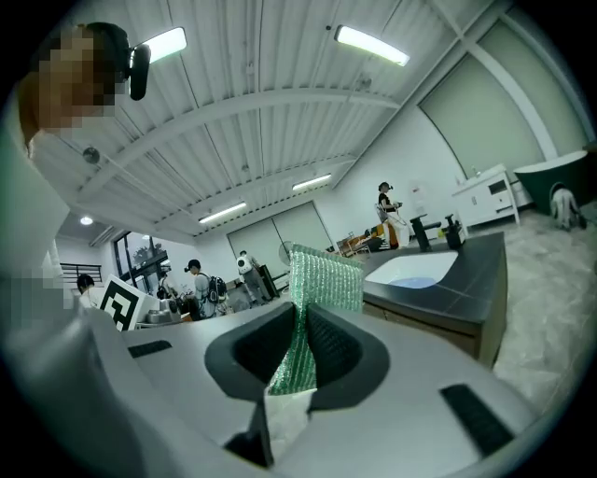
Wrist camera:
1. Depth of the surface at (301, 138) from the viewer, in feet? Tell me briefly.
Its depth is about 7 ft.
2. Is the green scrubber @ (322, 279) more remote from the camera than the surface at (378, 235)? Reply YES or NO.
NO
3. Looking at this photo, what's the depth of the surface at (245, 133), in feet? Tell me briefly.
Looks like 6 ft.
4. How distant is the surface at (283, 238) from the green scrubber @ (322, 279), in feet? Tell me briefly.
Straight line: 15 ft.
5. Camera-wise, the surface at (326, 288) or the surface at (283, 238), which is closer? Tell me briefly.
Pretty sure it's the surface at (326, 288).
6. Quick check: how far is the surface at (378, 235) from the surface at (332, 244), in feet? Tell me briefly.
Somewhere around 5 ft.
